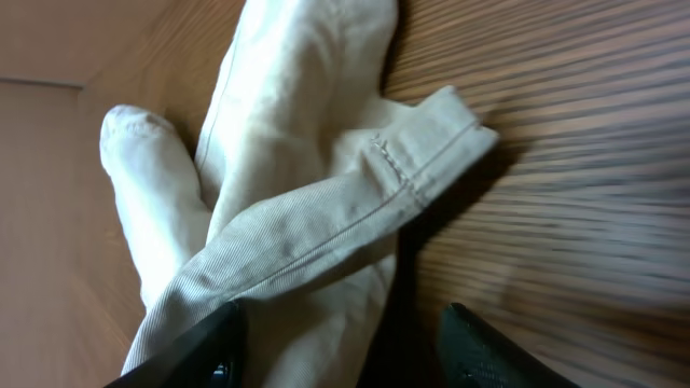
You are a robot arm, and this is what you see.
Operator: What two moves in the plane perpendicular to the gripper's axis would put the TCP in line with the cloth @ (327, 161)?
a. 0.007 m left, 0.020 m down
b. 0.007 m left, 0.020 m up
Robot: b
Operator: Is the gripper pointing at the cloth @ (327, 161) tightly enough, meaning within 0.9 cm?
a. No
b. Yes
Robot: a
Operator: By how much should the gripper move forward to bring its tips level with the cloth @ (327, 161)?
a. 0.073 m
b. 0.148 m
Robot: a
